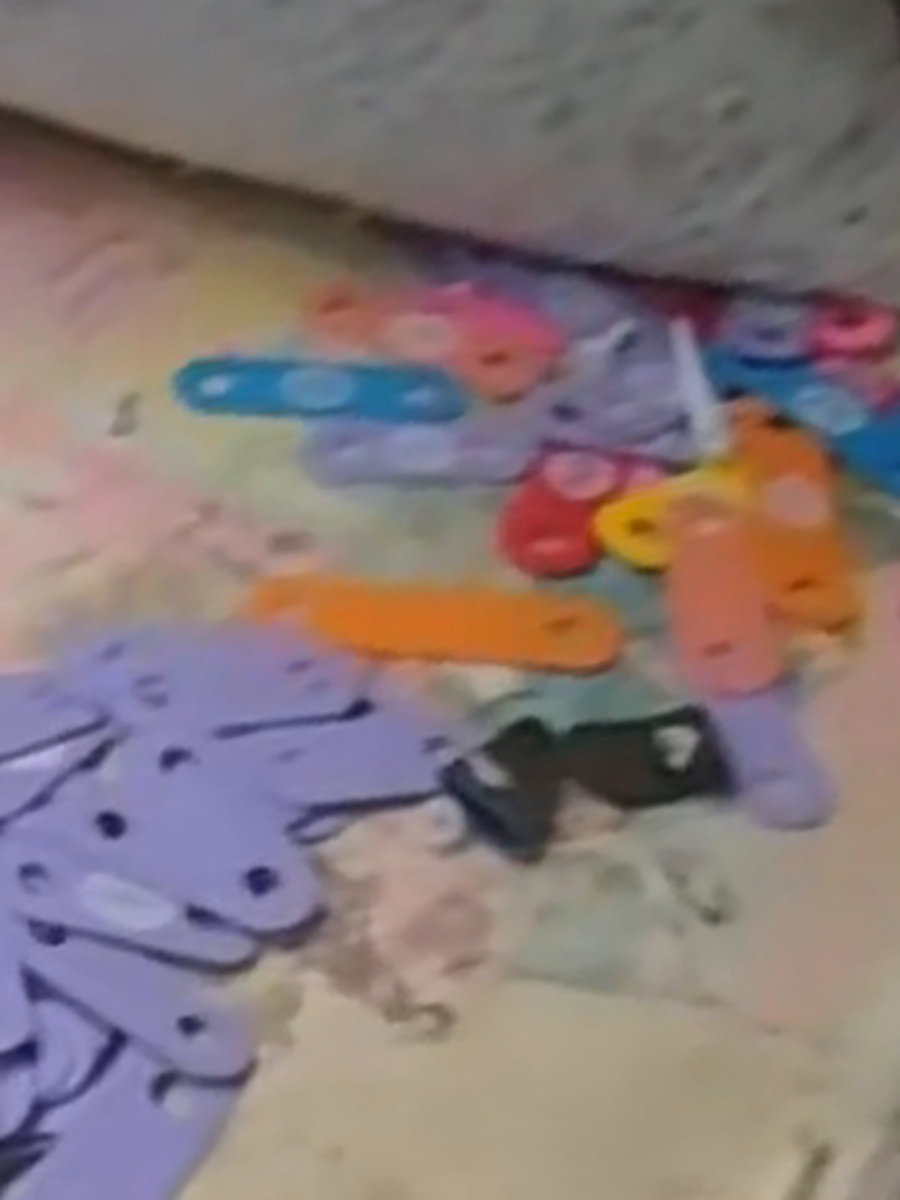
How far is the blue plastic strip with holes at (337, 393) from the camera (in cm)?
57.1
